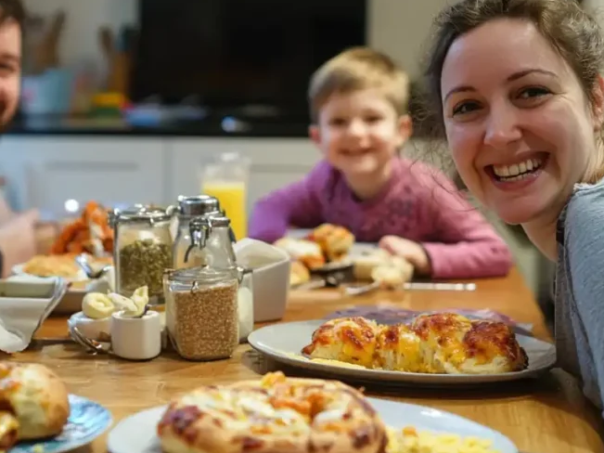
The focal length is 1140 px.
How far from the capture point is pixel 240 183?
258 centimetres

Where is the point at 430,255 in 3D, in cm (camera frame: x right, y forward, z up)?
(24, 214, -5)

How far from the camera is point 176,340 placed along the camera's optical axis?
1.41m

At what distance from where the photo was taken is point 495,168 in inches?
55.8

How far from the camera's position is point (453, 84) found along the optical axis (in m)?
1.42

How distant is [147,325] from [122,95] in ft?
13.7

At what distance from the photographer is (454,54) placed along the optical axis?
1425 mm

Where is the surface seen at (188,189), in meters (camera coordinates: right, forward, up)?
(-0.49, 4.88, 0.16)

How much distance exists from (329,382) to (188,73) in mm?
4590

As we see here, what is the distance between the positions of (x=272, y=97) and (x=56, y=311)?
3.86 metres

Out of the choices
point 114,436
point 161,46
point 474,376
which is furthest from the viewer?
point 161,46

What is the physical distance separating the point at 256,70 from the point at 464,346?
430 centimetres

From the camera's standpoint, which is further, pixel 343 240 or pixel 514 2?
pixel 343 240

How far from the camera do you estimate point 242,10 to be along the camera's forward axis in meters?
5.46

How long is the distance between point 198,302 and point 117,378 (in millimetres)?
142

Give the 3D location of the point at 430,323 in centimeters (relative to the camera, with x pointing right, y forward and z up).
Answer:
(15, 131, -11)

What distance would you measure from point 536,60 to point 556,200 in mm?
170

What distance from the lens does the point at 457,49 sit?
4.66 feet

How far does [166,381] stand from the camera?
4.23ft

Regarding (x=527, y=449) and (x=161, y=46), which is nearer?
(x=527, y=449)

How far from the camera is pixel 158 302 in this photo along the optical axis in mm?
1631

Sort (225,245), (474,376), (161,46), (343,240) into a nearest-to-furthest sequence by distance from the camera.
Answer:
(474,376) < (225,245) < (343,240) < (161,46)

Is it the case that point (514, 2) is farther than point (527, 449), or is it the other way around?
point (514, 2)
